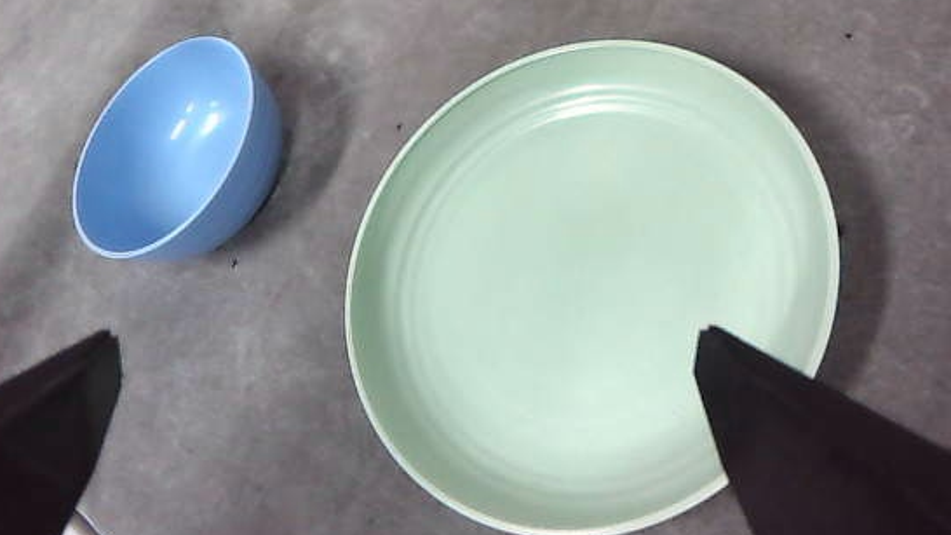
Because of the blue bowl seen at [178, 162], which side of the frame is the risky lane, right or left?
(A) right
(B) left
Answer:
(B) left
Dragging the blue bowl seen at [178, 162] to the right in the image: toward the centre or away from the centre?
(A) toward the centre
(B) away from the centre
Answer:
(A) toward the centre
